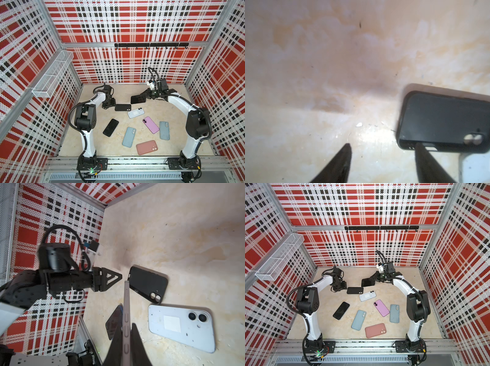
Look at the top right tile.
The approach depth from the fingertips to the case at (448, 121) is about 45 mm.
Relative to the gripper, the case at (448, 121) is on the right.
